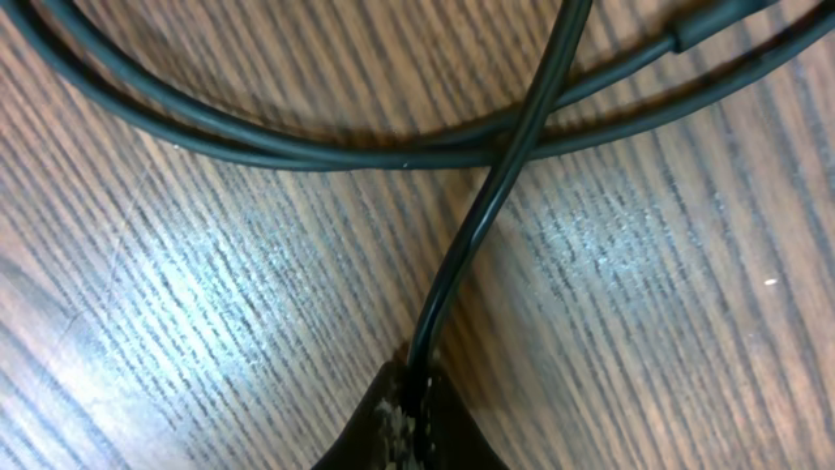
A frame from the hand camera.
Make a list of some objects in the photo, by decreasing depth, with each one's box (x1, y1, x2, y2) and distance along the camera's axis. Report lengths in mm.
1. black cable: [0, 0, 835, 171]; 82 mm
2. black cable: [404, 0, 591, 415]; 78 mm

